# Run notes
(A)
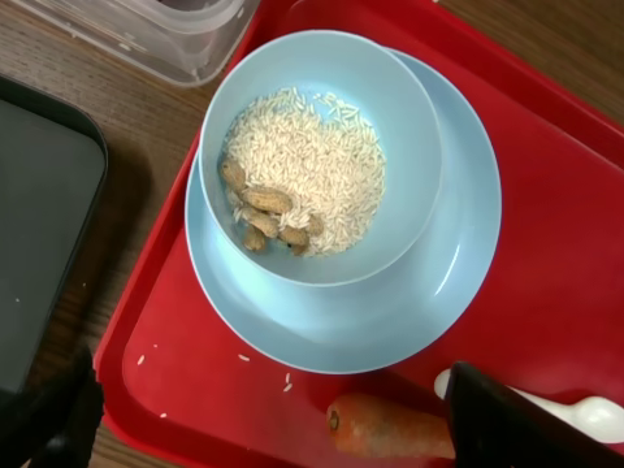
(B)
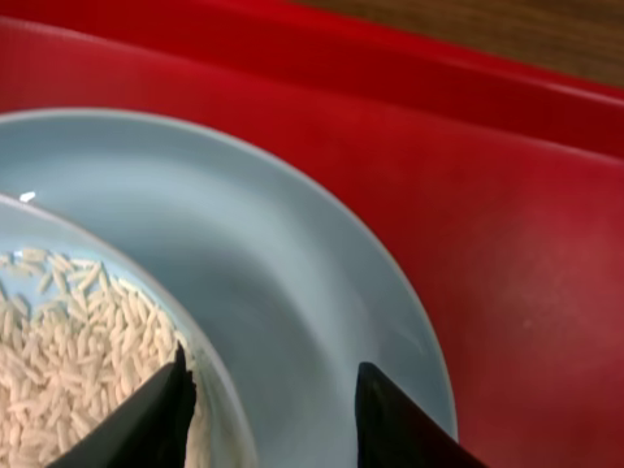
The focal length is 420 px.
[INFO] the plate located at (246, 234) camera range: 11.8 cm.
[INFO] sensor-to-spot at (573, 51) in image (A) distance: 29.4 cm.
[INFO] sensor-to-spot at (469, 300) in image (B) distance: 14.6 cm.
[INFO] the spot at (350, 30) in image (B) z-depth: 11.8 cm.
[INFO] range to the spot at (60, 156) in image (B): 10.2 cm.
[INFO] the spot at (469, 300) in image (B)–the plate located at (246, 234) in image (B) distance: 8.0 cm.
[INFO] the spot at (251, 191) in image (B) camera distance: 11.3 cm.
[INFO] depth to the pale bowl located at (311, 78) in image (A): 23.6 cm.
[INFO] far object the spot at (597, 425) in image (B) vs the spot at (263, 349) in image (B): The spot at (597, 425) in image (B).
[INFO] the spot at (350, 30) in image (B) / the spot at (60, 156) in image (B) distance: 8.4 cm.
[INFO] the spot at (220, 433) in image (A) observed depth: 25.4 cm.
